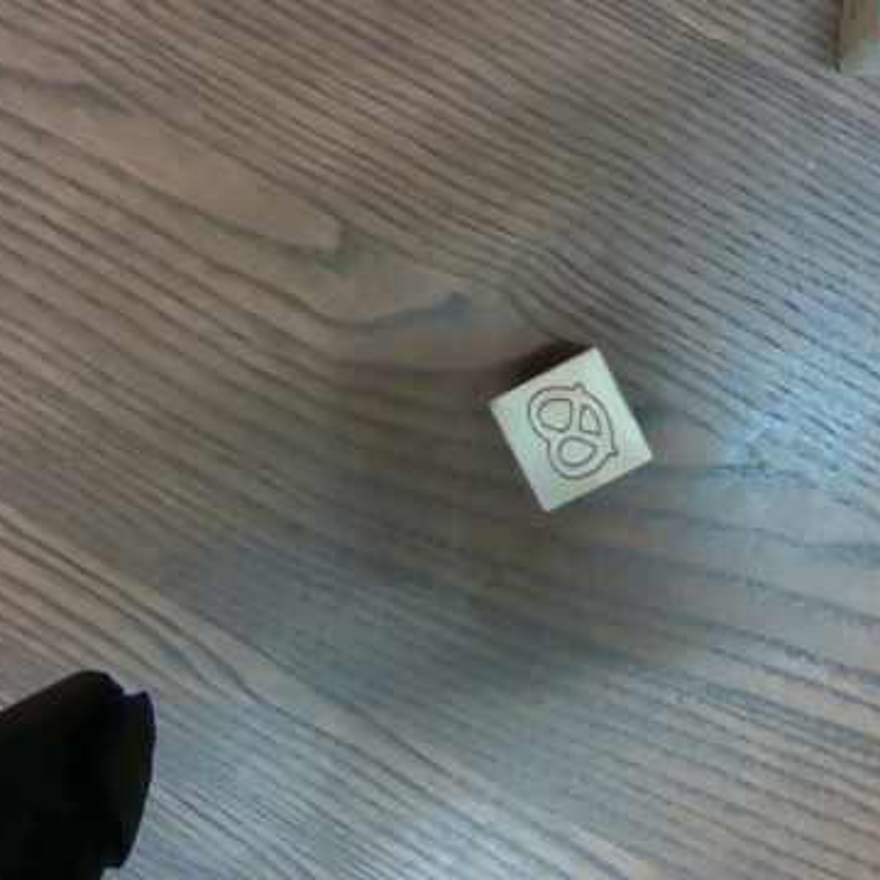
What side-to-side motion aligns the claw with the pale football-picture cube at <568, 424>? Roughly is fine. 14 millimeters right.
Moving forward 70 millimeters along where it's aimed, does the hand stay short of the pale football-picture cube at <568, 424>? Yes.
